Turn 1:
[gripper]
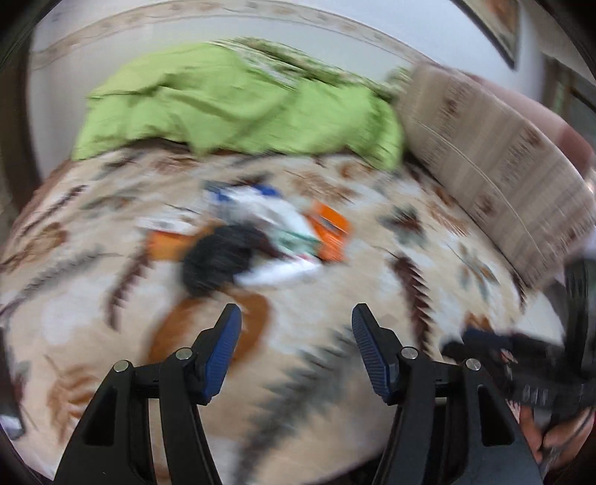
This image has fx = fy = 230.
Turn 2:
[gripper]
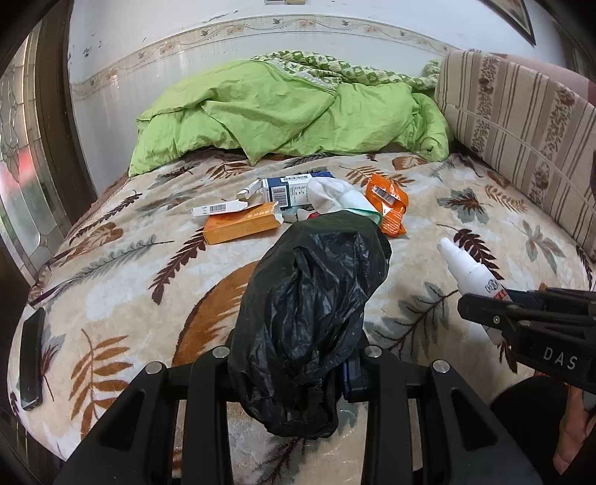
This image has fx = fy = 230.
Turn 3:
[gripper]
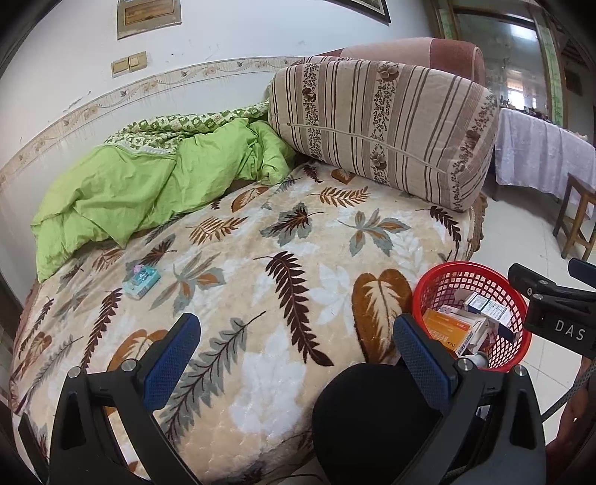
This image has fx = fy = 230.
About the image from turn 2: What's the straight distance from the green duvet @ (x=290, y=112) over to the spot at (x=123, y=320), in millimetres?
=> approx 604 mm
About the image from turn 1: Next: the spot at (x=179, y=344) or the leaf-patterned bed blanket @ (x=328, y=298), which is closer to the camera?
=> Pretty sure it's the spot at (x=179, y=344).
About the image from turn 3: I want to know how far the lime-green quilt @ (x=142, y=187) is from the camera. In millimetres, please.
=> About 581 mm from the camera.
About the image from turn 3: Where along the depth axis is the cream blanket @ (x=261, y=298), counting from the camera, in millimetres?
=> I'd say 335 mm.
